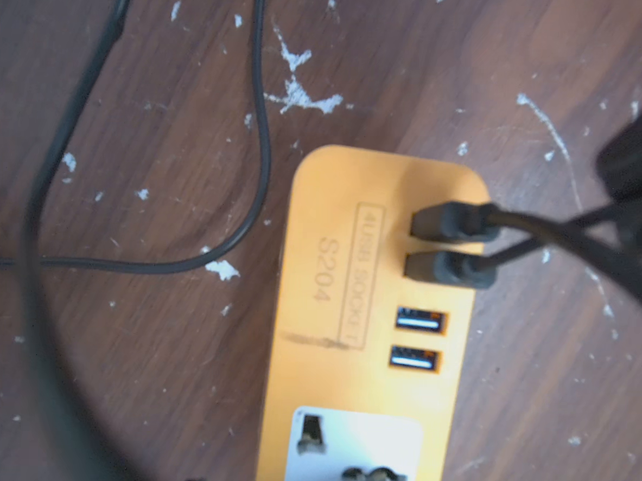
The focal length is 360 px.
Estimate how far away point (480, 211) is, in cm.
8.0
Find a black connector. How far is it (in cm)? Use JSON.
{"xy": [452, 222], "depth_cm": 8.3}
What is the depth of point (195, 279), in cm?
12.8
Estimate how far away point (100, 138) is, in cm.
12.8
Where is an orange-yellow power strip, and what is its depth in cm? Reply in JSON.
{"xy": [369, 328], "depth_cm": 9.5}
